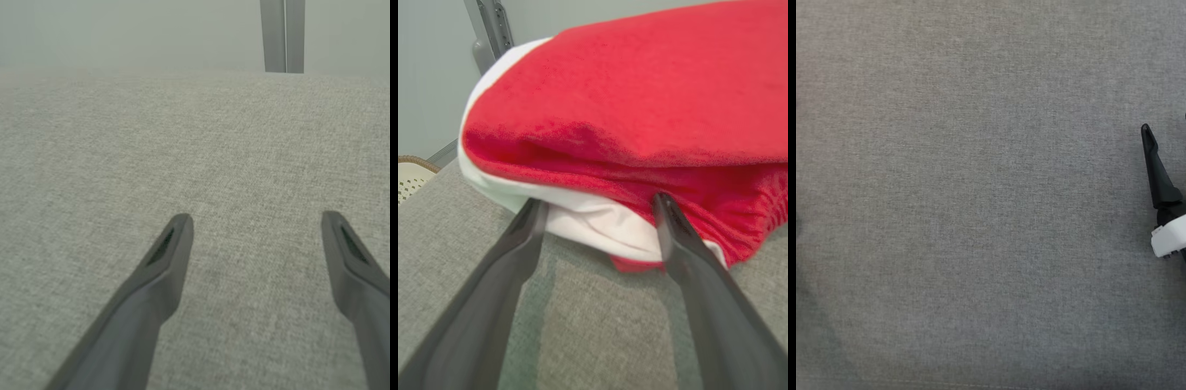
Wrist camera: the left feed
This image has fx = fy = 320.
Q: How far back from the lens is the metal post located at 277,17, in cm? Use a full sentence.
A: The depth of the metal post located at 277,17 is 51.1cm.
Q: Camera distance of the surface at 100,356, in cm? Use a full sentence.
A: The estimated depth of the surface at 100,356 from the camera is 6.4cm.
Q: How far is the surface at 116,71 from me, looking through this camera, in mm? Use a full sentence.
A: The distance from the camera to the surface at 116,71 is 320mm.
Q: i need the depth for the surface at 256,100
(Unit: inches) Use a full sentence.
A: The z-distance from the camera to the surface at 256,100 is 8.5in.
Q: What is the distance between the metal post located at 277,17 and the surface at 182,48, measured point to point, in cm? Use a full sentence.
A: The 3D distance between the metal post located at 277,17 and the surface at 182,48 comes to 19.9cm.
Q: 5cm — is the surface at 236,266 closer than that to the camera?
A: No.
